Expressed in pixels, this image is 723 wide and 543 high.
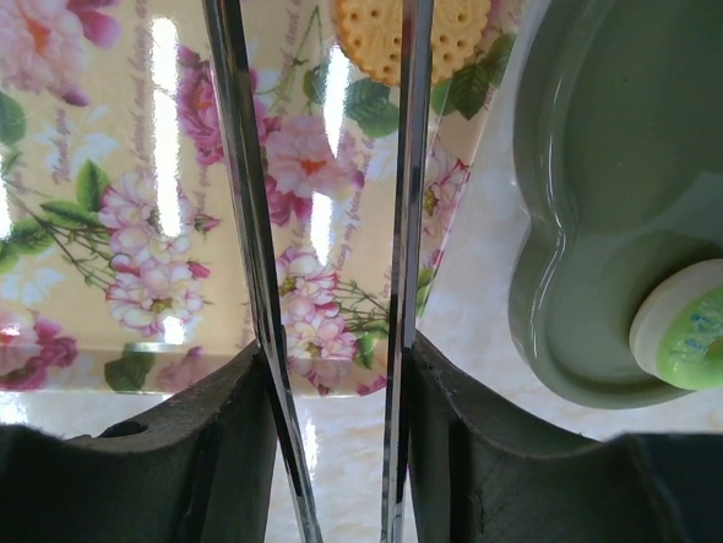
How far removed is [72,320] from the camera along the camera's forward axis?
0.619 feet

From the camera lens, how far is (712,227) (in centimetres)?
22.4

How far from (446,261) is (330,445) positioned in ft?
0.411

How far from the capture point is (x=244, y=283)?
19.4 cm

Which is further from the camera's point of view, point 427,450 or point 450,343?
point 450,343

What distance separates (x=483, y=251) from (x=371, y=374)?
0.075 m

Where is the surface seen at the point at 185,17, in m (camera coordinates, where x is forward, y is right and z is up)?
(0.139, -0.052, 0.075)

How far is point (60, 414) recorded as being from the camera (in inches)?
8.58

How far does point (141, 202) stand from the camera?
6.59 inches

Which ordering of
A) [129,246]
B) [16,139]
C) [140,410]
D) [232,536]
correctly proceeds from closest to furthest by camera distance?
[232,536]
[16,139]
[129,246]
[140,410]

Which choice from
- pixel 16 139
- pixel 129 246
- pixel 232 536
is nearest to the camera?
pixel 232 536

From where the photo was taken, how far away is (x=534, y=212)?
0.200 meters

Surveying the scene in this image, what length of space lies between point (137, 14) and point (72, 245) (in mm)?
84

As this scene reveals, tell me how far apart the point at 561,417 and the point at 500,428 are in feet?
0.800

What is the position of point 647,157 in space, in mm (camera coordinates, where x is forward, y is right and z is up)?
(196, 117, 47)

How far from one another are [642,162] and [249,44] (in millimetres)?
160

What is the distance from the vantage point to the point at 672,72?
0.584ft

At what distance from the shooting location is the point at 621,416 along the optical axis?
300 millimetres

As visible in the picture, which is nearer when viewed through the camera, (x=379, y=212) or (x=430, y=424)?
(x=430, y=424)

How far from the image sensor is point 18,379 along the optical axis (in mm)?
185

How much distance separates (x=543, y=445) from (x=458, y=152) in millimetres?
127

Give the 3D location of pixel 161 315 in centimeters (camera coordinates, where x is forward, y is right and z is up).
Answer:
(19.5, -8.2, -1.8)

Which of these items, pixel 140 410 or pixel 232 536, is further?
pixel 140 410
